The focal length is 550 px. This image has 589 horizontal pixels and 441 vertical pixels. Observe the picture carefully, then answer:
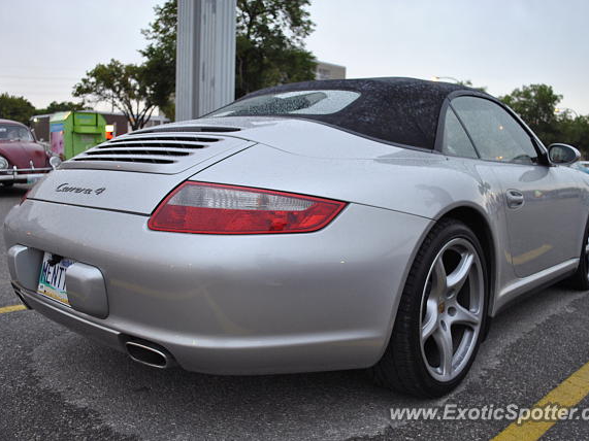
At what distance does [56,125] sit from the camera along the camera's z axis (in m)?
18.3

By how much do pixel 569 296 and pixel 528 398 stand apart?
1949 mm

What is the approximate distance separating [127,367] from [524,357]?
1.89 metres

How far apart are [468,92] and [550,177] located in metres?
0.76

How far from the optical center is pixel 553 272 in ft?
10.5

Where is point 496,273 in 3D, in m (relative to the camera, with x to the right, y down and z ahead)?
(0.94, 0.25, 2.53)

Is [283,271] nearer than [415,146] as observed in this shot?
Yes

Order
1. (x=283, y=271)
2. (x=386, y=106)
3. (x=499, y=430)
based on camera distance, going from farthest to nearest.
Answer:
1. (x=386, y=106)
2. (x=499, y=430)
3. (x=283, y=271)

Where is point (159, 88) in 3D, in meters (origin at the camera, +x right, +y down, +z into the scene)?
(-7.92, -7.78, 32.45)

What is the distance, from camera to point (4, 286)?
12.8 ft

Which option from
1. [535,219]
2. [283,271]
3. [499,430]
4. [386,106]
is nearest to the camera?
[283,271]

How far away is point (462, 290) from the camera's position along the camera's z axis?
2.43 meters

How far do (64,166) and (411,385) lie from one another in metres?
1.72

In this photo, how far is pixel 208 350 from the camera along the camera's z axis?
67.2 inches

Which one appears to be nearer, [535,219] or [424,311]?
[424,311]

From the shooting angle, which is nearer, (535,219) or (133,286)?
(133,286)

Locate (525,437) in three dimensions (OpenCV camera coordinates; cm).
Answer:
(81, 77, 192)

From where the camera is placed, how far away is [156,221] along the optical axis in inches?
69.4

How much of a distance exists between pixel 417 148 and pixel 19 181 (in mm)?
10066

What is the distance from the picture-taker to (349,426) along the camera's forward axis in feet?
6.43

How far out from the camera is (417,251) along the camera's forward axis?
6.47 ft

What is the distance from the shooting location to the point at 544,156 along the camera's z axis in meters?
3.29

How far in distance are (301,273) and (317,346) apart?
0.27 metres
